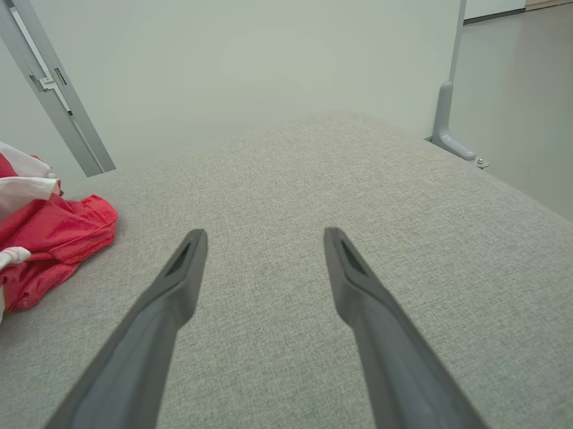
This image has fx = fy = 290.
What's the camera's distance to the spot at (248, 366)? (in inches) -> 7.0 inches
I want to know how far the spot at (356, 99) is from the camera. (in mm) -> 828 millimeters
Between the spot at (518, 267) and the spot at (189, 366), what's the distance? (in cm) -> 22.8 centimeters
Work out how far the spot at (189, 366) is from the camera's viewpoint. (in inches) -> 7.1 inches
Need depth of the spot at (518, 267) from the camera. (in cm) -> 21.3 centimeters
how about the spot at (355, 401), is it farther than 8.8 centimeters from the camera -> Yep
